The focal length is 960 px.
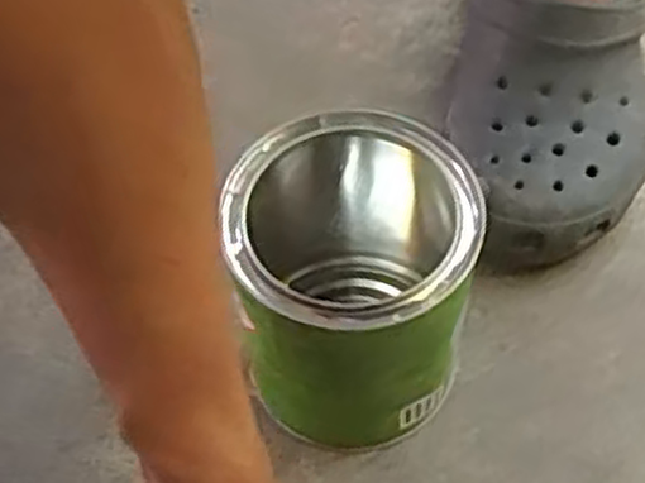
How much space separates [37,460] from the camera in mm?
487

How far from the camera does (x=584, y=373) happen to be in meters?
0.494

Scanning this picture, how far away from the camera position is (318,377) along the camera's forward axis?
0.415 m

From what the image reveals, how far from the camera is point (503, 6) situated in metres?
0.540

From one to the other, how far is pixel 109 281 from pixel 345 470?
0.727ft

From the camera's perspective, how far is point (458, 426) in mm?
481

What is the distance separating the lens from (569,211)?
0.507 metres

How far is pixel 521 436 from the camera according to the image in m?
0.477

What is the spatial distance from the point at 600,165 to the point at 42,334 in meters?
0.319

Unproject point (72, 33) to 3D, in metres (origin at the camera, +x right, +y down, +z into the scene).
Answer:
(-0.062, -0.050, 0.248)

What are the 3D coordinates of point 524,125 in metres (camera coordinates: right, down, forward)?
(0.109, -0.061, 0.527)

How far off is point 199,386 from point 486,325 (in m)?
0.238

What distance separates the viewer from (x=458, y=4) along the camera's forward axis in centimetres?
64.8

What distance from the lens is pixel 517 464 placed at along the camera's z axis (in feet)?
1.535

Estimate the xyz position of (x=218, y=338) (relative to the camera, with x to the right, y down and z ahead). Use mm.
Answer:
(-34, 33, 316)

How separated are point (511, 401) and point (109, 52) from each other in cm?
30.7
